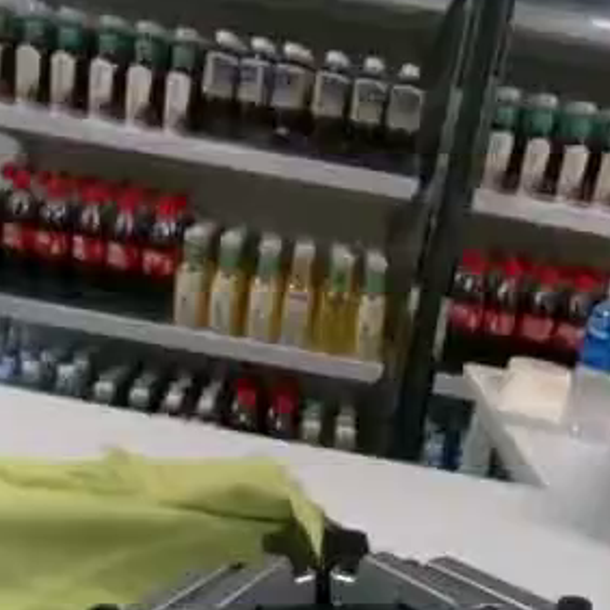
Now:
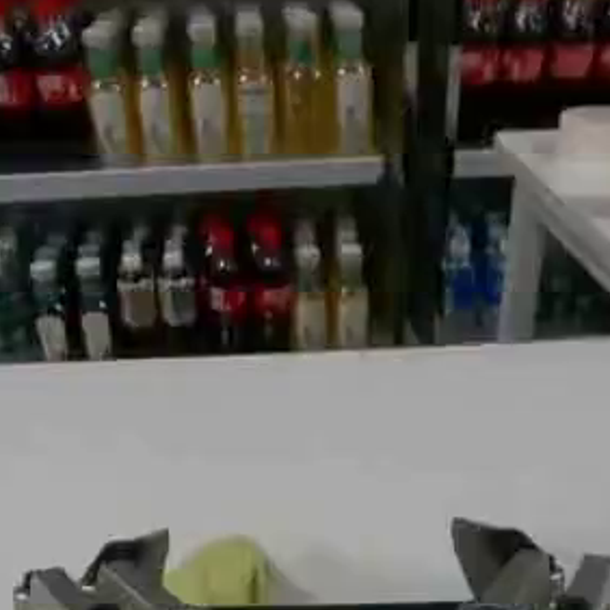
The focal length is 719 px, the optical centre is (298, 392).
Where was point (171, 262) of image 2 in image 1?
[204, 407]
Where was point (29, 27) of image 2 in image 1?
[148, 217]
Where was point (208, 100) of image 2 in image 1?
[263, 296]
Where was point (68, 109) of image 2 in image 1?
[159, 278]
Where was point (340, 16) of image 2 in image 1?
[371, 261]
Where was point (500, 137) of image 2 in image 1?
[467, 366]
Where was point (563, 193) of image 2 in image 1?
[499, 409]
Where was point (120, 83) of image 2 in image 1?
[202, 269]
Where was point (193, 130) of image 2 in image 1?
[246, 315]
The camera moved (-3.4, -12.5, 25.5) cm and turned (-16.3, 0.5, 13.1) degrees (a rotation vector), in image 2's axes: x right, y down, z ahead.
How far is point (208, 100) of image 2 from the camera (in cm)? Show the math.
Same point in image 1: (263, 296)
Lens distortion: small
Without the rotation = (263, 296) rotated by (16.3, -0.5, -13.1) degrees = (206, 88)
Shift in y = 88 - 100 = -12 px
Pixels from centre = 88 - 392 = -304 px
Depth = (focal length * move down - pixels from centre * move ahead) / shift = (719 * (-12.5) - (-304) * 25.5) / (-12) = (-8987.5 - (-7752)) / (-12) = -1235.5 / (-12) = 103.0 cm
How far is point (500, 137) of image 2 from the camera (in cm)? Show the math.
Same point in image 1: (467, 366)
Lens distortion: small
Without the rotation = (467, 366) rotated by (16.3, -0.5, -13.1) degrees = (435, 115)
Shift in x = 435 - 500 = -65 px
Pixels from centre = 435 - 298 = 137 px
Depth = (focal length * move right - pixels from centre * move ahead) / shift = (719 * (-3.4) - 137 * 25.5) / (-65) = (-2444.6 - 3493.5) / (-65) = -5938.1 / (-65) = 91.4 cm
